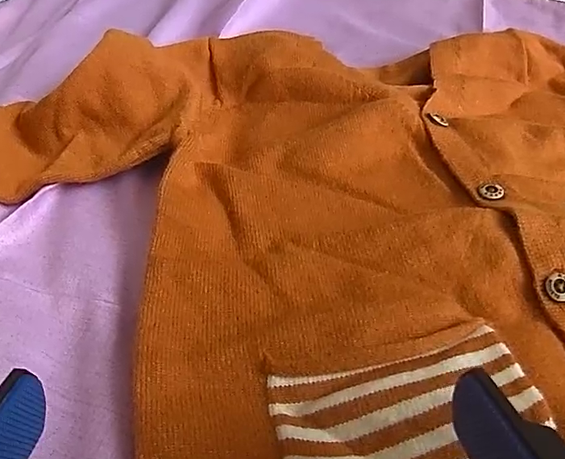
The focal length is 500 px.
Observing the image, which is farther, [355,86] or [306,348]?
[355,86]

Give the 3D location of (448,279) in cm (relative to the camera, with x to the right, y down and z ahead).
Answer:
(6.4, 1.9, 18.4)

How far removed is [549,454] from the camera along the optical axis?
2.94 inches

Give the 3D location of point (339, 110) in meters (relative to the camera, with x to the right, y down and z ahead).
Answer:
(0.033, -0.067, 0.276)

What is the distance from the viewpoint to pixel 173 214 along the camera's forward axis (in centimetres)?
22.5

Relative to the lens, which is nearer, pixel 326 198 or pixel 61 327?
pixel 61 327

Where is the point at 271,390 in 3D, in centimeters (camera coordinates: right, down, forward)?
(-0.3, 5.2, 15.4)

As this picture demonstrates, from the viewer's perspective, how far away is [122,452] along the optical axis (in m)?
0.15

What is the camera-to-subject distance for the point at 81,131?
0.27 meters

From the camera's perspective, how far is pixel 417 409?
0.14 m

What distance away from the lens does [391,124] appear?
26.0cm

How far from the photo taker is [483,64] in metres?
0.33

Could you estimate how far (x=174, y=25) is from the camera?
437 millimetres

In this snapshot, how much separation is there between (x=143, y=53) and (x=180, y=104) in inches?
1.76

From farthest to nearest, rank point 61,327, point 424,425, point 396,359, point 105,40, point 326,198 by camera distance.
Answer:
point 105,40 → point 326,198 → point 61,327 → point 396,359 → point 424,425

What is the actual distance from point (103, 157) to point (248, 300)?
134 millimetres

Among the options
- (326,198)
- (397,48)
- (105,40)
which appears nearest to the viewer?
(326,198)

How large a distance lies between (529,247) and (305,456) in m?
0.12

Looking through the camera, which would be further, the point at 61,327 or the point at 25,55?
the point at 25,55

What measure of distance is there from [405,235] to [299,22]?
32.5cm

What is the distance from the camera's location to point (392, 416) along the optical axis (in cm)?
14.0

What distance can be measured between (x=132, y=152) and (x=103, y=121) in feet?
0.10

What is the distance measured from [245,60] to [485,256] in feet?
0.69
